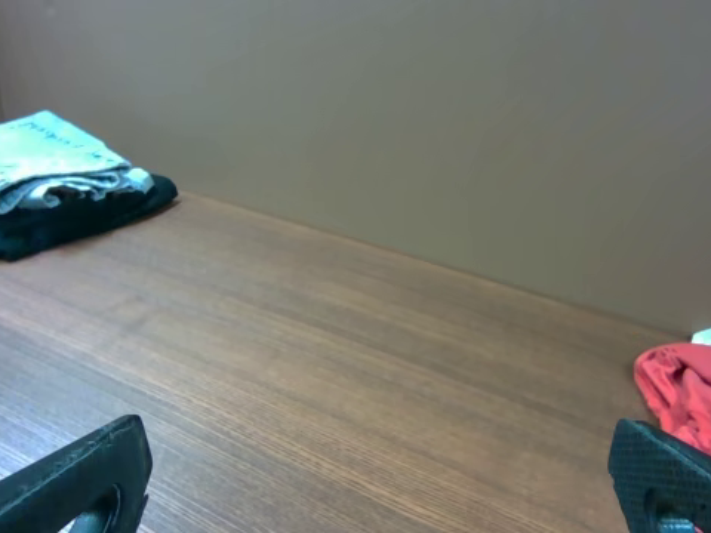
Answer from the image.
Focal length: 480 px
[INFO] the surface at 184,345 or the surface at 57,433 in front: the surface at 57,433
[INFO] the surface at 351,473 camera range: 12.7 inches
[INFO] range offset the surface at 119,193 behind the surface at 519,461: 11.6 inches
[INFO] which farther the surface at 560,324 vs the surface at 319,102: the surface at 319,102
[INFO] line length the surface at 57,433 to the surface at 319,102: 18.5 inches
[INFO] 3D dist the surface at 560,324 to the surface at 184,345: 15.6 inches
